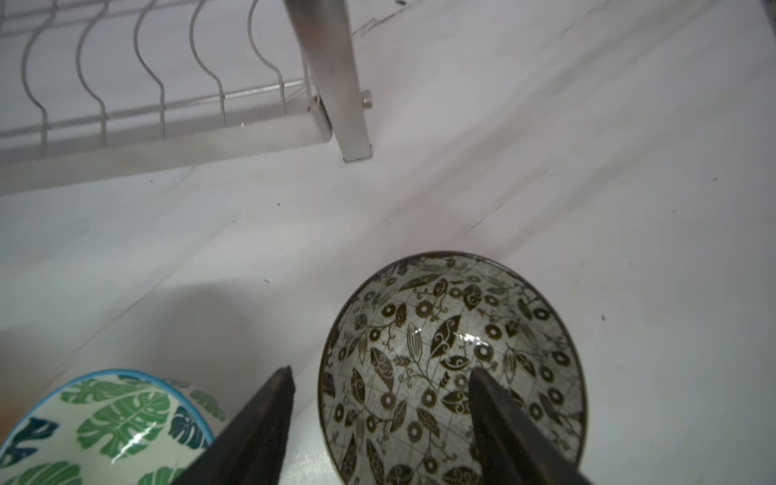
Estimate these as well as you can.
Along the approach direction, how far is the green leaf-print bowl @ <125, 427> past the fingertips? Round it.
Approximately 0.03m.
So is the green leaf-print bowl @ <125, 427> left of the fingers, or right of them?
Left.
From the gripper's perspective, how far above or below its aim is the green leaf-print bowl @ <125, 427>? Round it.
0.08m down.
